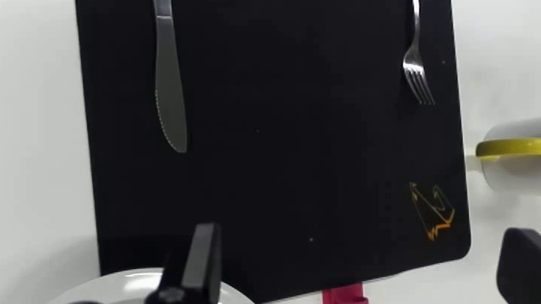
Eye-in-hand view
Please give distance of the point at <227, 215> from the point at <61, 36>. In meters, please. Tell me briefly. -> Somewhere around 0.177 m.
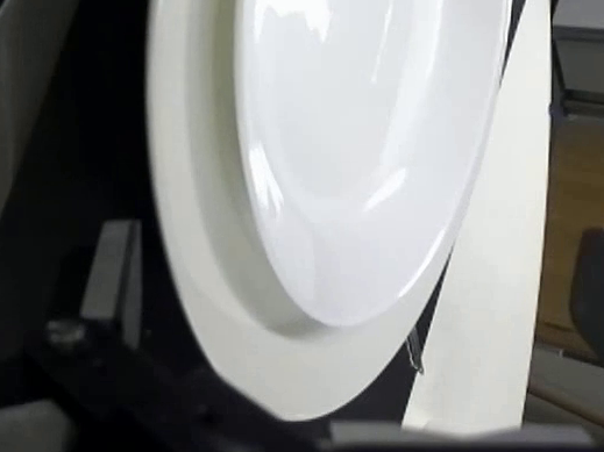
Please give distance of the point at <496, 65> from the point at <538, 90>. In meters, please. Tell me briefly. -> Somewhere around 0.204 m.
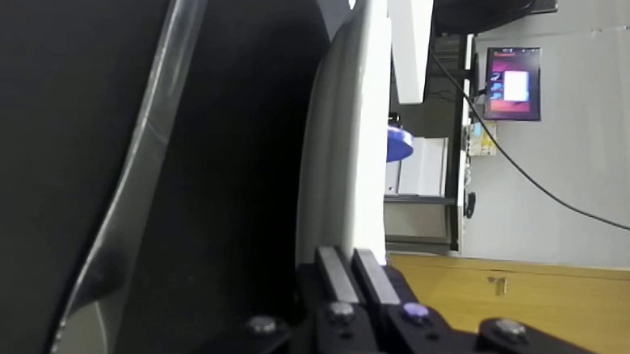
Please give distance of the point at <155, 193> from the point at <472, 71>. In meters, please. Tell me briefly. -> Somewhere around 3.727 m.
